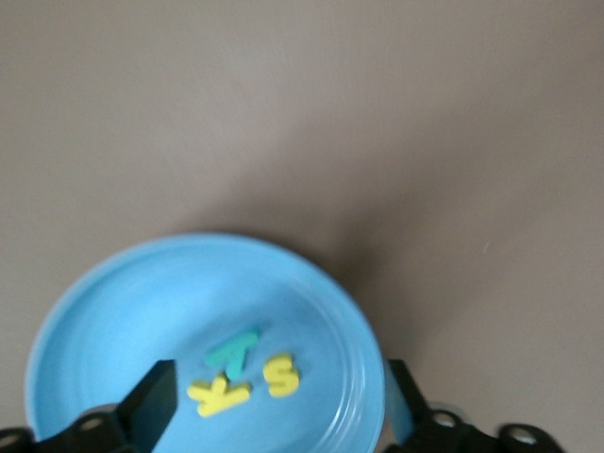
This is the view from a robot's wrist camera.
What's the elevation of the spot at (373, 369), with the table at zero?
0.022 metres.

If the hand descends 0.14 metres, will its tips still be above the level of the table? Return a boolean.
False.

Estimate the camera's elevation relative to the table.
0.214 metres.

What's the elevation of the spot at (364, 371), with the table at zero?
0.017 metres.

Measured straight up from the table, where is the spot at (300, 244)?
0.000 metres.

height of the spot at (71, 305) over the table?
0.023 metres.

